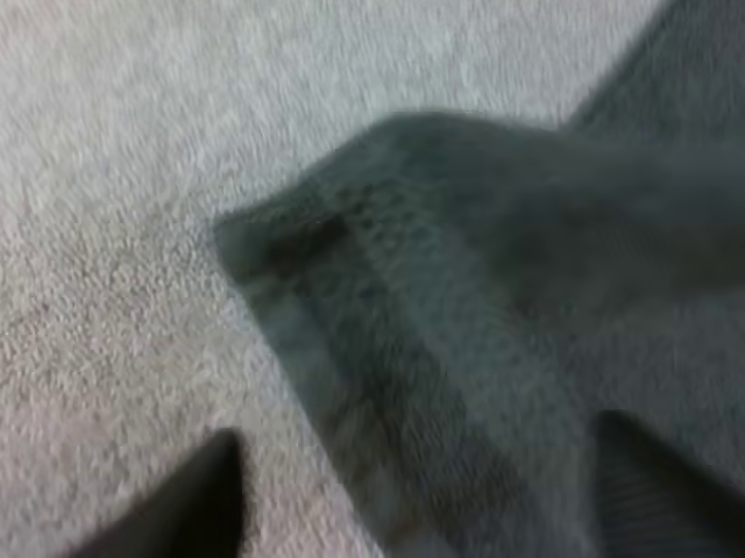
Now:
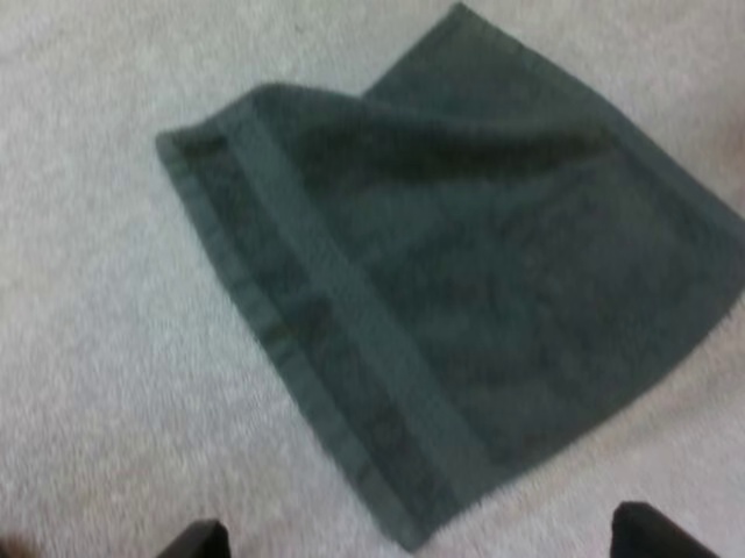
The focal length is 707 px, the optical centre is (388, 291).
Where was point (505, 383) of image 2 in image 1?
out of view
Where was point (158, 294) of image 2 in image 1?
out of view
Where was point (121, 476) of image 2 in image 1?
out of view
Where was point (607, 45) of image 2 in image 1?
out of view
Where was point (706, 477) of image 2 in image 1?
out of view
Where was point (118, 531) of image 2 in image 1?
out of view
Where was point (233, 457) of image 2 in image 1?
out of view
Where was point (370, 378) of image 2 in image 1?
out of view
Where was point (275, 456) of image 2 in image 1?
out of view
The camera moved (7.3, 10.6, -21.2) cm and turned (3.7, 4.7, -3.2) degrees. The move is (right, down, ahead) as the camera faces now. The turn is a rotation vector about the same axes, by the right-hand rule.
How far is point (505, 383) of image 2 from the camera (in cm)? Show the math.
Same point in image 1: out of view, so can't triangulate
Depth ~ 40.0 cm
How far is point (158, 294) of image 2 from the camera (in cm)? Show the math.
Same point in image 1: out of view, so can't triangulate
Depth ~ 39.2 cm
